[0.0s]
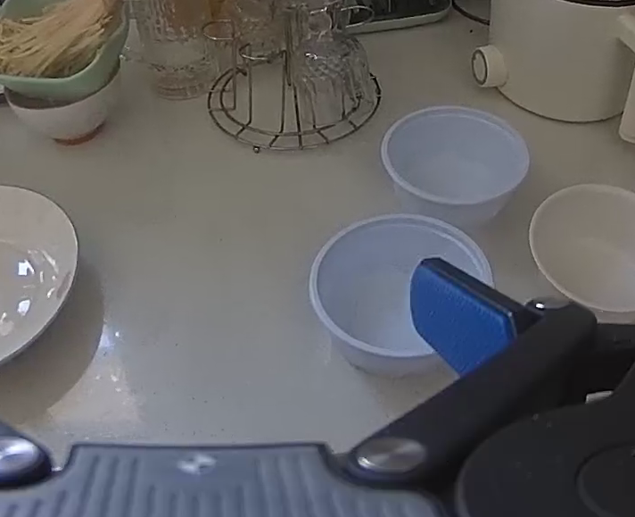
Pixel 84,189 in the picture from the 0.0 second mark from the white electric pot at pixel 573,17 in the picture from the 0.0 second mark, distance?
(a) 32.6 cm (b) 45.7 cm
(b)
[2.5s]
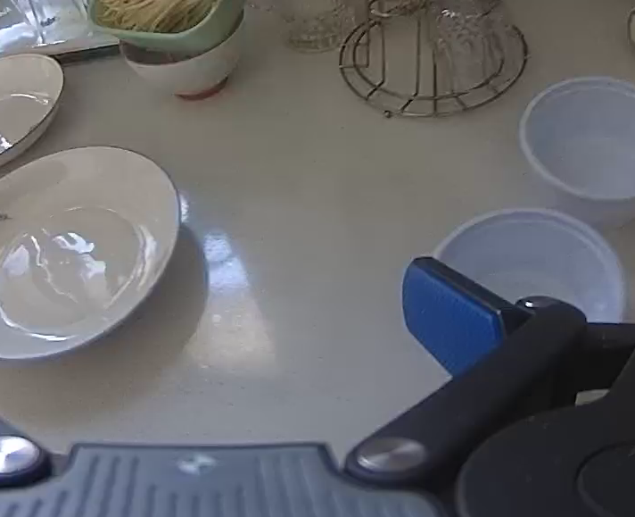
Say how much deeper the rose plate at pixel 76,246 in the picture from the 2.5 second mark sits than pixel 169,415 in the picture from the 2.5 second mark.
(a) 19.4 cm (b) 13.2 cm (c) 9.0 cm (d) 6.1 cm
(c)
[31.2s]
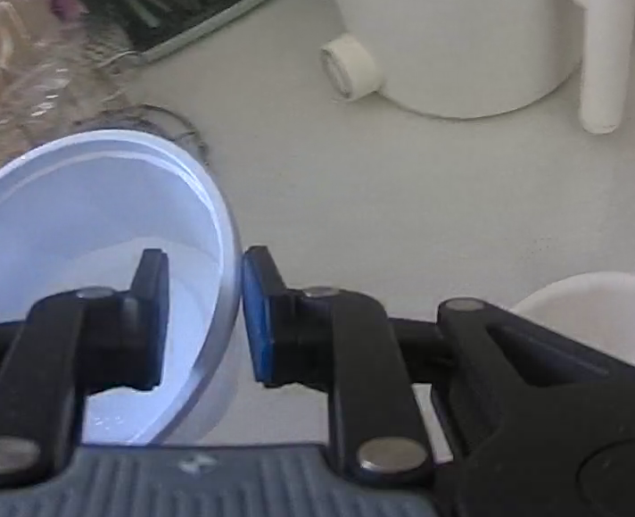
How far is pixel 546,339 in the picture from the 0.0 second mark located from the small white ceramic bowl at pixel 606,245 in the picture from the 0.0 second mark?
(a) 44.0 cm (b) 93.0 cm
(a)
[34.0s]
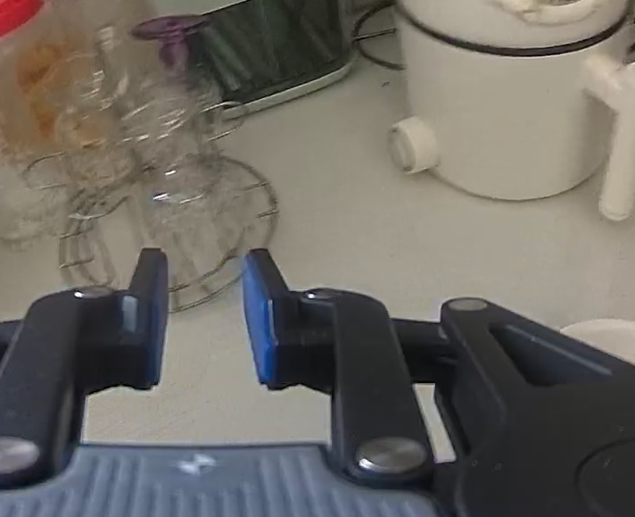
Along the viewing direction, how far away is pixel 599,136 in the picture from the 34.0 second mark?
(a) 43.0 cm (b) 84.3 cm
(a)
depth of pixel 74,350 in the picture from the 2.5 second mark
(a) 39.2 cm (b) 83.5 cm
(a)
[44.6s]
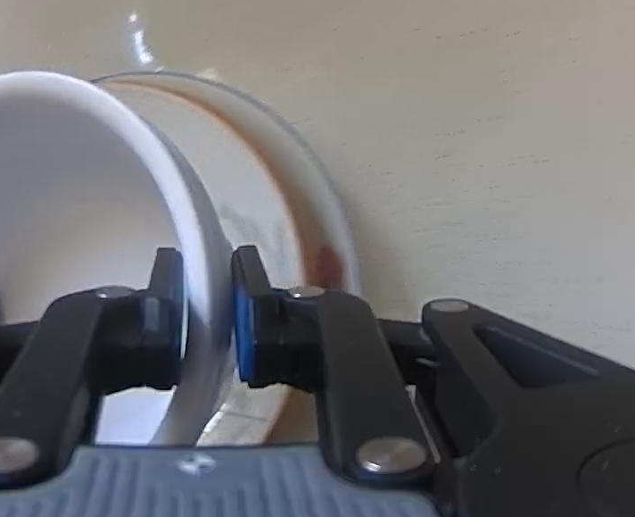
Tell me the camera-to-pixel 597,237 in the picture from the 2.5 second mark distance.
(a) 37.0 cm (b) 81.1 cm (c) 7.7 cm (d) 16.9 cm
(a)
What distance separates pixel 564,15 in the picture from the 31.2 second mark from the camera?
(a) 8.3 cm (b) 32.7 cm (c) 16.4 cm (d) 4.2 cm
(b)
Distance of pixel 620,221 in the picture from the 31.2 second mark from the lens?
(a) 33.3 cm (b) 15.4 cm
(a)
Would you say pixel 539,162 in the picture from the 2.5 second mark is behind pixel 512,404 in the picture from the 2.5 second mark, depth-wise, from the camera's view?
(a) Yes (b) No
(a)
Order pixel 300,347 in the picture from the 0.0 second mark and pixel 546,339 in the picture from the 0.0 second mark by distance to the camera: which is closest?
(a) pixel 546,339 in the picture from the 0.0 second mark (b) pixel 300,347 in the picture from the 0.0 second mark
(a)
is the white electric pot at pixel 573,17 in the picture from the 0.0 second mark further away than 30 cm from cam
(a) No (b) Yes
(b)
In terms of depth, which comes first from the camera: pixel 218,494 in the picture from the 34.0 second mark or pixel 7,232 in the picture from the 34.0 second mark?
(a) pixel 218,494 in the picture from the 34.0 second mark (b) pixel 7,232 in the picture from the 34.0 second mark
(a)
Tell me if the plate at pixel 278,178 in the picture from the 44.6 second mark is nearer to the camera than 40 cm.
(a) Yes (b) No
(a)
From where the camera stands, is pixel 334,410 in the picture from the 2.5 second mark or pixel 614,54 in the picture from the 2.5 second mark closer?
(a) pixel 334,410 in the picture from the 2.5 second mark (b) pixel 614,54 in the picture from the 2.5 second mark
(a)
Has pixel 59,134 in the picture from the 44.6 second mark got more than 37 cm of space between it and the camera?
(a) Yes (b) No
(b)
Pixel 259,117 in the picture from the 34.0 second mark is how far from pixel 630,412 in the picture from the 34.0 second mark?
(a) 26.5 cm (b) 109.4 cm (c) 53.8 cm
(c)
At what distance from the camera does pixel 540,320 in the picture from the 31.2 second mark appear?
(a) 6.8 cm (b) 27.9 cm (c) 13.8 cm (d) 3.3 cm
(b)
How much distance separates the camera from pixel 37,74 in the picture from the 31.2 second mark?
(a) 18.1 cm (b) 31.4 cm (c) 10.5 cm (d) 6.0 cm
(b)
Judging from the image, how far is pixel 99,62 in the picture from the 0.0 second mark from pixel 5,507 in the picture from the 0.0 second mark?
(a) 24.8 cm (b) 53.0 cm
(b)
